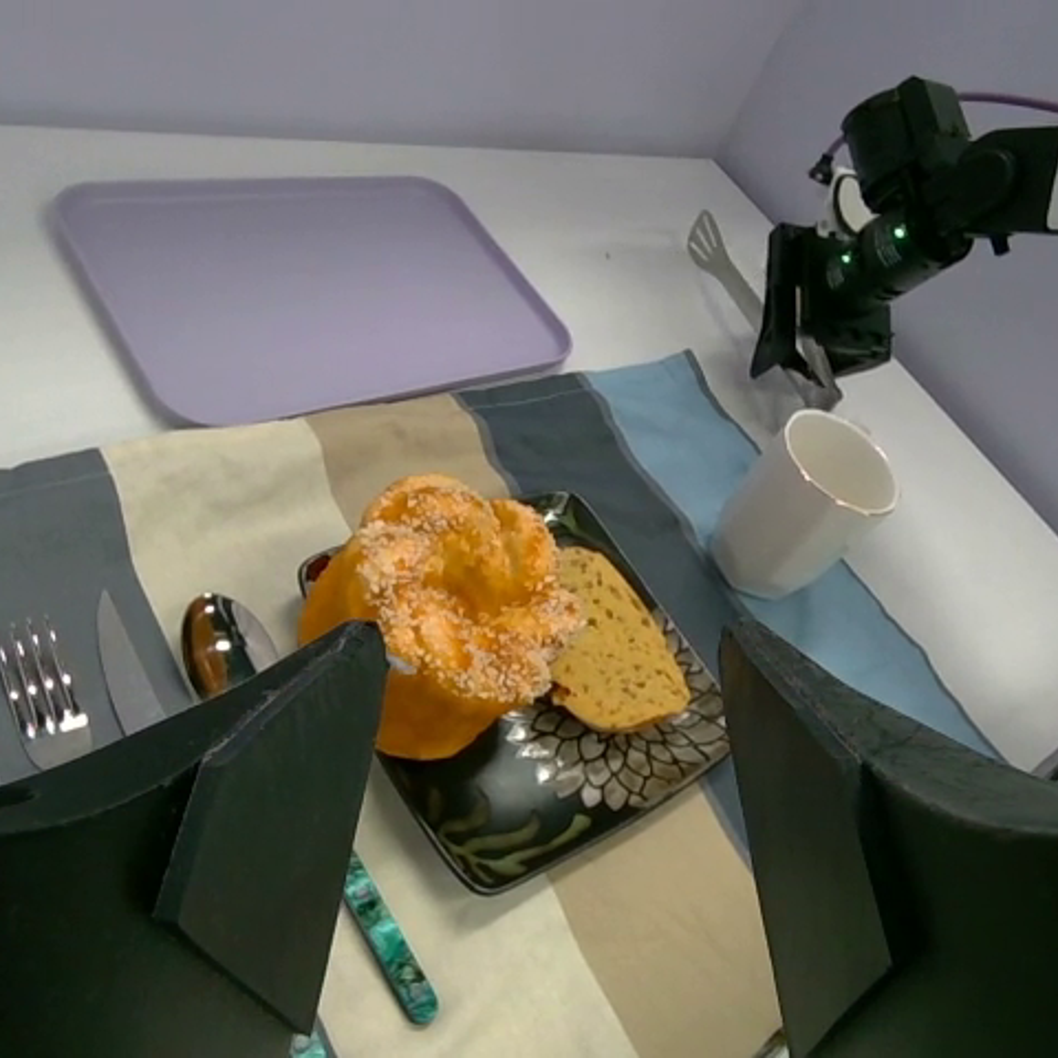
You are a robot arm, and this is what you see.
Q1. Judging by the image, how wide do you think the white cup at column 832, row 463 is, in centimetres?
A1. 7.7 centimetres.

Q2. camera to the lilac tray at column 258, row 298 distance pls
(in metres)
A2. 0.561 metres.

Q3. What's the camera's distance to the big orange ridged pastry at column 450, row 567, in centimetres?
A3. 39.8 centimetres.

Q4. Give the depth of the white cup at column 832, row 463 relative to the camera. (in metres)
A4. 0.549 metres.

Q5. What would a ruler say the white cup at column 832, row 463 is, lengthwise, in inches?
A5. 5.0 inches.

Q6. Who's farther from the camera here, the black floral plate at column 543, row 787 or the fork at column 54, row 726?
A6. The black floral plate.

